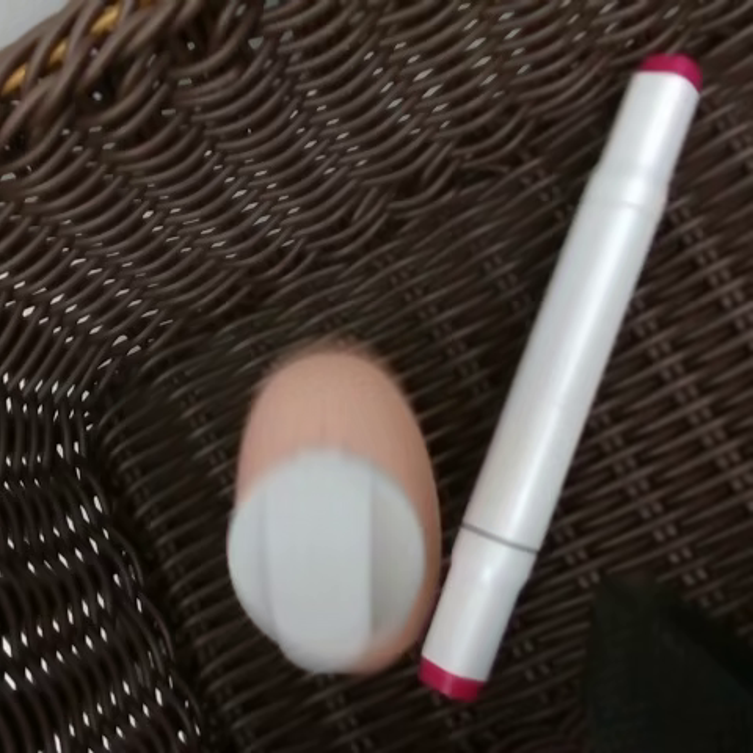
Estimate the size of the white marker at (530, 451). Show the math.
Physical size ≈ 15.4 cm
Edge pixels: (443, 692), (676, 55)
Size in pixels = sqrt((676 - 443)^2 + (692 - 55)^2) = 678 px
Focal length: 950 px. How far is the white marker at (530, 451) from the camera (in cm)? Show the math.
Depth = focal length * physical size / size in pixels = 950 * 15.4 / 678 = 21.6 cm
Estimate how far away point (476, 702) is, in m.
0.230
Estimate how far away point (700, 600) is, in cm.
22.1
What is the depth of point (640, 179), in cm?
21.8
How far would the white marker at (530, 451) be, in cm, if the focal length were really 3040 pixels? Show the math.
Depth = focal length * physical size / size in pixels = 3040 * 15.4 / 678 = 69.1 cm
